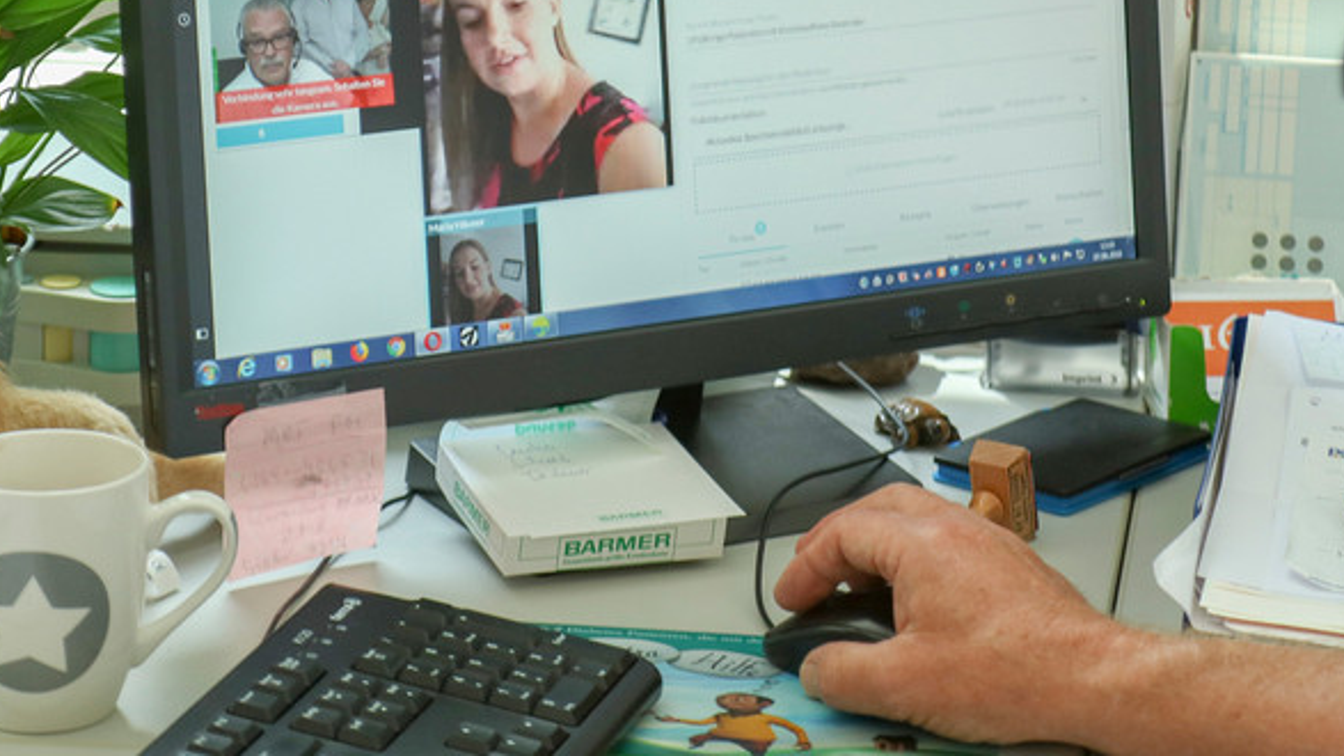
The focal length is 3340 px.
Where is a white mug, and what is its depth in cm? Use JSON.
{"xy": [58, 571], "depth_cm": 129.5}
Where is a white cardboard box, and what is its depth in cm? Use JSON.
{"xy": [578, 493], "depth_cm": 147.3}
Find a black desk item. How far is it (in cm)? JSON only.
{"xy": [1086, 452], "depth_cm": 157.5}
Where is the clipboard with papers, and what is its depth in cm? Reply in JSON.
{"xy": [1338, 445], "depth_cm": 150.2}
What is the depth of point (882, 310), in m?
1.504
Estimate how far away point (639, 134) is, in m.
1.452
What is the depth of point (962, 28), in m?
1.496
